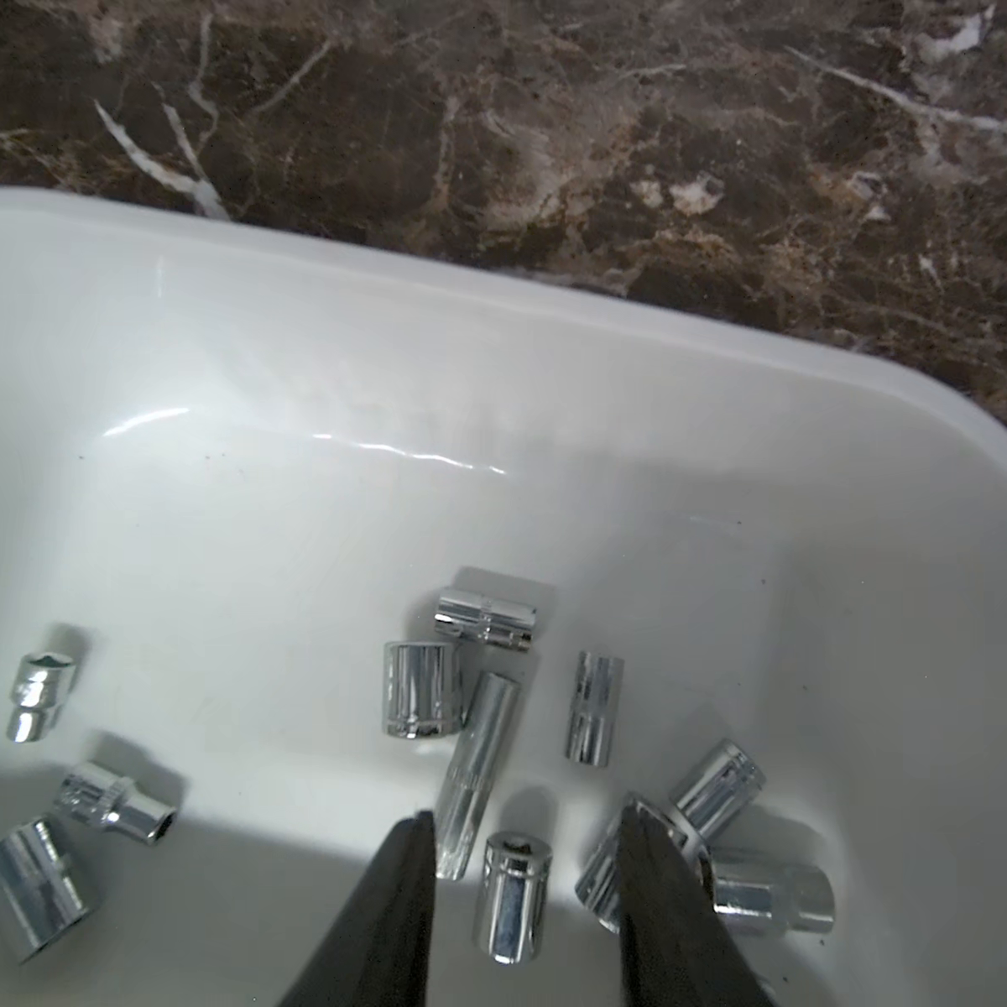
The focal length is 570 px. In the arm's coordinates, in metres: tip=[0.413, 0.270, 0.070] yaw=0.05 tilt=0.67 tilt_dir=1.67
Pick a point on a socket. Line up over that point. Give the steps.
Socket: pixel (513, 898)
Going straight down, the gripper lands at: (529, 772)
Error right in the image ≈ -0.003 m
Error up in the image ≈ -0.026 m
Image right, in the arm's axes = (cos(yaw), sin(yaw)) = (cos(0.05), sin(0.05)) = (0.999, 0.050)
Image up, in the arm's axes = (-sin(yaw), cos(yaw)) = (-0.050, 0.999)
Move = error right × image right + error up × image up = -0.003 × (0.999, 0.050) + (-0.026) × (-0.050, 0.999) = (-0.002, -0.026) m
Target = tip + move = (0.413, 0.270) + (-0.002, -0.026) = (0.411, 0.244) m
Length of the move = √((-0.002)² + (-0.026)²) = 0.026 m
Lined up to begin with (within 0.02 m)? 0.026 ≥ 0.02, so no
